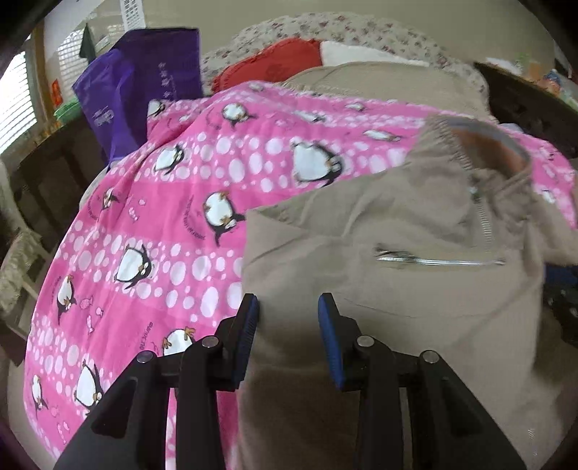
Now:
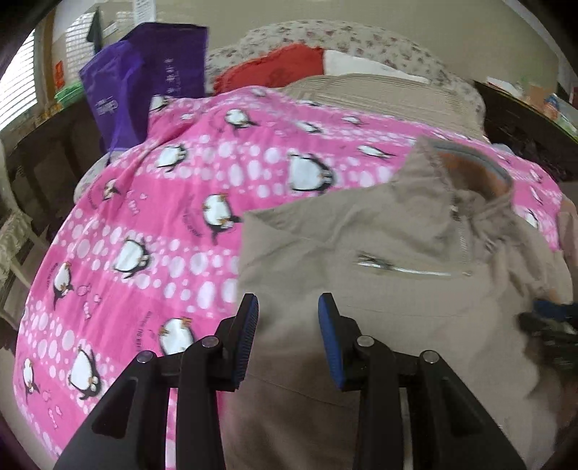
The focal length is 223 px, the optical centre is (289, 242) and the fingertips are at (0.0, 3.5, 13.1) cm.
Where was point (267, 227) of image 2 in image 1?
[272, 222]
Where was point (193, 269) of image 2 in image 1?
[196, 275]
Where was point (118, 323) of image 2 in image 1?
[120, 335]
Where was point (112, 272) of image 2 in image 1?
[113, 283]
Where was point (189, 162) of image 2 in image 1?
[187, 162]
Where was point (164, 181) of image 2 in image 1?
[162, 184]
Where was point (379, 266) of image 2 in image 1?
[401, 259]
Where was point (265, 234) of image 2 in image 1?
[270, 230]
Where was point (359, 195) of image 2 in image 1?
[371, 181]
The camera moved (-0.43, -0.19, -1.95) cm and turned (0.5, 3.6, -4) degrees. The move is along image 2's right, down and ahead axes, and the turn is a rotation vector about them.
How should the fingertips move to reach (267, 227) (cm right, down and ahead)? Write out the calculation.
Match in image 1: (272, 222)
Lens distortion: small
Without the rotation = (272, 222) rotated by (-0.5, -3.6, 4) degrees = (259, 222)
Shift in x = 259 - 267 = -8 px, too small to triangulate
Depth by eye ~ 18.9 cm
Right of the camera = (x - centre x) * depth / focal length = (267 - 289) * 18.9 / 223 = -1.9 cm
Down from the camera = (y - centre y) * depth / focal length = (227 - 242) * 18.9 / 223 = -1.3 cm
From the fingertips = (right, down, depth) - fingertips = (-1.9, -1.3, 18.9) - (0.0, 3.5, 13.1) = (-1.9, -4.8, 5.8) cm
Between the fingers? no
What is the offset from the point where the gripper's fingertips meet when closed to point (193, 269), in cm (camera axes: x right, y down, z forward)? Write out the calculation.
Match in image 1: (196, 275)
Lens distortion: small
Without the rotation = (196, 275) rotated by (-0.5, -3.6, 4) degrees = (177, 271)
Shift in x = 177 - 193 = -16 px
Pixels from centre = 177 - 289 = -112 px
Depth = (focal length * move right - pixels from centre * move ahead) / shift = (223 * (-0.43) - (-112) * (-1.95)) / (-16) = (-95.89 - 218.4) / (-16) = -314.29 / (-16) = 19.6 cm
Right of the camera ~ -9.0 cm
Down from the camera ~ 2.6 cm
From the fingertips = (right, down, depth) - fingertips = (-9.0, 2.6, 19.6) - (0.0, 3.5, 13.1) = (-9.0, -0.9, 6.5) cm
Between the fingers? no
